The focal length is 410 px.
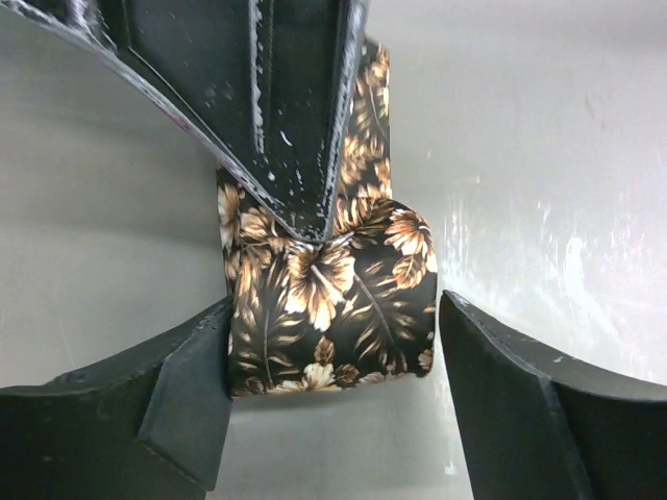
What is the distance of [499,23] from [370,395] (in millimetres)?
191

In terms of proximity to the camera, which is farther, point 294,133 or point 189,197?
point 189,197

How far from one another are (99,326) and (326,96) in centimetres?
12.2

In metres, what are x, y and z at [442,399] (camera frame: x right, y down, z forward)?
(0.042, 0.060, 0.163)

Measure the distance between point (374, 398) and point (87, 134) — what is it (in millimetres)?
160

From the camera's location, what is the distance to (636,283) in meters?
0.18

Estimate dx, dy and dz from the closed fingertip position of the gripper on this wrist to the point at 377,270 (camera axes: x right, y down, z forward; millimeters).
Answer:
(11, -13, -24)

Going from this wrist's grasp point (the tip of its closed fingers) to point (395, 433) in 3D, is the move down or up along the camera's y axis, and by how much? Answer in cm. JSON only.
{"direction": "down", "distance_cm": 5.3}

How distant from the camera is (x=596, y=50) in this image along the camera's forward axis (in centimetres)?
20.8

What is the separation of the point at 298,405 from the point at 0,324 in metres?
0.12

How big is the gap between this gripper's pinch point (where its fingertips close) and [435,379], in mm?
53

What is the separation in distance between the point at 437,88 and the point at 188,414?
172 mm

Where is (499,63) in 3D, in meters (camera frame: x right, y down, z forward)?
(0.079, -0.093, 0.199)

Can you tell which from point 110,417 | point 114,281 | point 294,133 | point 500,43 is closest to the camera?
point 110,417

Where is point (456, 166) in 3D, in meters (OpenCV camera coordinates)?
(0.054, -0.038, 0.185)

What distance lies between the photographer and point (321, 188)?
12.1 cm

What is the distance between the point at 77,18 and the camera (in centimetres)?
8.5

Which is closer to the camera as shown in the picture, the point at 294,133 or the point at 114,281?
the point at 294,133

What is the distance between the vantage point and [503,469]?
8.9cm

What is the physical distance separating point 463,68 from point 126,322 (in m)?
0.19

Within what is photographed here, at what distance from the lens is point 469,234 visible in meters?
0.18

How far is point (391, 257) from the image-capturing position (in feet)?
0.41

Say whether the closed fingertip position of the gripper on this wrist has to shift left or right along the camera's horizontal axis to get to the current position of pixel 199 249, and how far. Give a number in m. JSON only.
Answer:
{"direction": "left", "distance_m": 0.057}

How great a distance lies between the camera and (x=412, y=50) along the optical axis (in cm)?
19.5

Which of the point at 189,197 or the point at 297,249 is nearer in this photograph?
the point at 297,249

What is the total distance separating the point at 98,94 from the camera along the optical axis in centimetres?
17.2

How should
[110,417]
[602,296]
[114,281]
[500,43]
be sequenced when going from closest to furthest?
1. [110,417]
2. [114,281]
3. [602,296]
4. [500,43]
